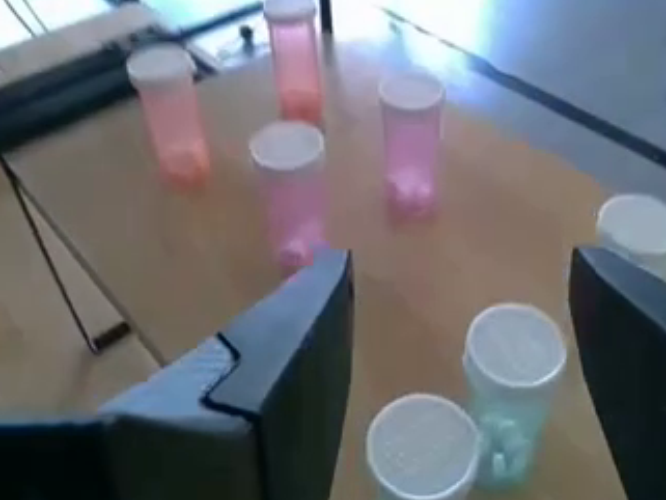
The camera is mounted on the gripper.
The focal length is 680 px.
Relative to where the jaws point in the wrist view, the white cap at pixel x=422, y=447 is six centimetres down.
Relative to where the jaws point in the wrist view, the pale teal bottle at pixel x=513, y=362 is five centimetres down.
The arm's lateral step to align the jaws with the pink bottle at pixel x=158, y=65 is twelve centimetres to the left.
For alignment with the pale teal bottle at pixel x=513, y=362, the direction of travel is right.
